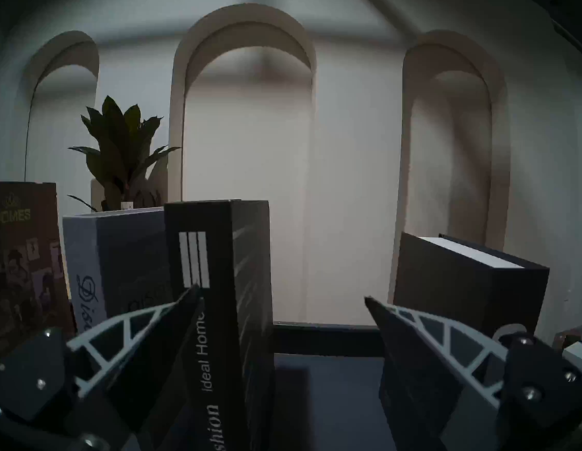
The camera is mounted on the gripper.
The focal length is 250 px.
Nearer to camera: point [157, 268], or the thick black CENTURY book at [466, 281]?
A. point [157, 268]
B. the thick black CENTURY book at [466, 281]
B
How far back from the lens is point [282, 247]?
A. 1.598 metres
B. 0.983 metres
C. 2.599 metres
A
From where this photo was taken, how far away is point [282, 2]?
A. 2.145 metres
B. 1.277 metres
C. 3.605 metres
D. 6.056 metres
B
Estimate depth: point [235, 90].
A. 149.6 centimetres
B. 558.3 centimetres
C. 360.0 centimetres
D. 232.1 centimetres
A
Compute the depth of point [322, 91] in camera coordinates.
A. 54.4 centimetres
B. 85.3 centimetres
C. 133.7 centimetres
C
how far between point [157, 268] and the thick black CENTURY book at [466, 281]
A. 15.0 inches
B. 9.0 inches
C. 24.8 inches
B
